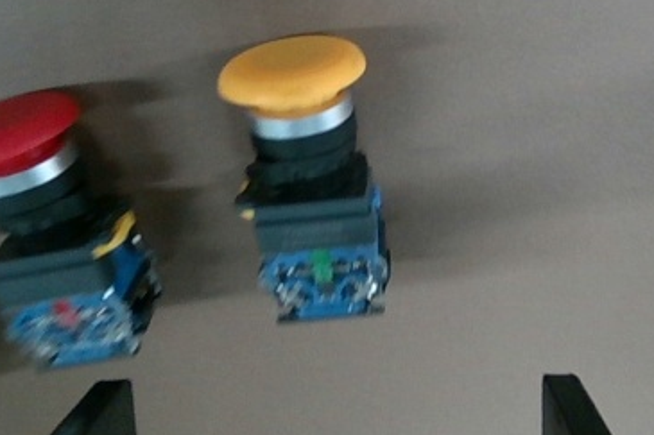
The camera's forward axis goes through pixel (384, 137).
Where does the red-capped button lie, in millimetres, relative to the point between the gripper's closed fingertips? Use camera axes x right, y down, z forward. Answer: (-90, -60, 23)
